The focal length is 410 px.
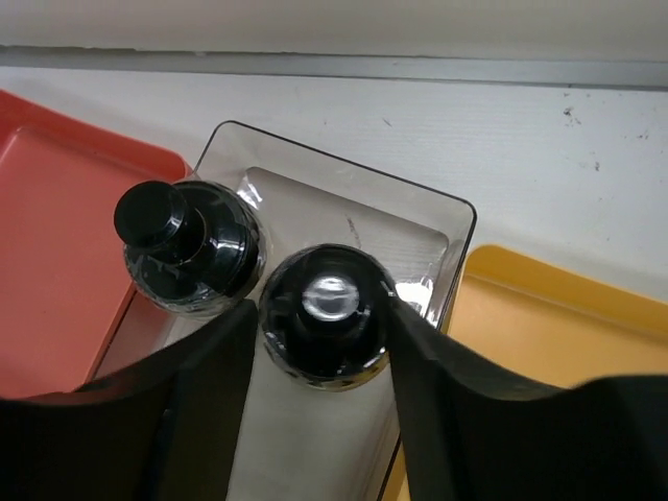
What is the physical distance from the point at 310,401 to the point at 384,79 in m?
0.236

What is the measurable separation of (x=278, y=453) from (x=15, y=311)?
0.674 ft

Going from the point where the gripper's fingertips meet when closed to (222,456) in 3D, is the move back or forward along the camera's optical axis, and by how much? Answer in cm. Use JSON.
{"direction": "back", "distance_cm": 4.3}

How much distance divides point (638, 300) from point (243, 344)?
0.203 m

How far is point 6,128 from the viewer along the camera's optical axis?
0.994ft

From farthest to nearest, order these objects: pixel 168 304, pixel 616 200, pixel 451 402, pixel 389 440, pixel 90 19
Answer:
pixel 90 19 > pixel 616 200 > pixel 389 440 > pixel 168 304 > pixel 451 402

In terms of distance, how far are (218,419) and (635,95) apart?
35.2 centimetres

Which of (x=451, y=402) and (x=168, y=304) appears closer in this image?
(x=451, y=402)

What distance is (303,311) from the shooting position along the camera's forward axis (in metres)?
0.142

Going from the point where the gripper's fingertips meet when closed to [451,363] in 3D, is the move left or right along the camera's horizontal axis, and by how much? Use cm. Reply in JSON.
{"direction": "right", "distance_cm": 2.9}

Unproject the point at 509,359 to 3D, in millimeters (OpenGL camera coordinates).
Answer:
(109, -67, -258)

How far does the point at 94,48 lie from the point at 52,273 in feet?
0.639

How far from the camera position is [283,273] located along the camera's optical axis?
0.162 metres

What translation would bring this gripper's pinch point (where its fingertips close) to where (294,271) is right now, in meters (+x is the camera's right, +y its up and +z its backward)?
(-0.011, 0.012, -0.009)

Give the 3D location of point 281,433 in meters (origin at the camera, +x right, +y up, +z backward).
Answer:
(-0.034, -0.112, -0.256)

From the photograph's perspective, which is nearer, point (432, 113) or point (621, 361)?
point (621, 361)

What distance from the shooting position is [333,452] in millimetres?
252

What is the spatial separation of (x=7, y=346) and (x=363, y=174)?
0.880 ft

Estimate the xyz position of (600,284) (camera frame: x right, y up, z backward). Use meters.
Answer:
(0.136, -0.016, -0.211)

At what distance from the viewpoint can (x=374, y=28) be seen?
1.002ft

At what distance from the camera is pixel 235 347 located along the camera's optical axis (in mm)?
119

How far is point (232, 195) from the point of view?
176 mm

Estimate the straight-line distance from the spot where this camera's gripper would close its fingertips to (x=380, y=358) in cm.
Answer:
3.2

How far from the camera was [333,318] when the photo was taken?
0.443 ft

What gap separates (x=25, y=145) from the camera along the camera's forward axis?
31.0cm

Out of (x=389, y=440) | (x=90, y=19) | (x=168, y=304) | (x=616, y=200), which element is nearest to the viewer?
(x=168, y=304)
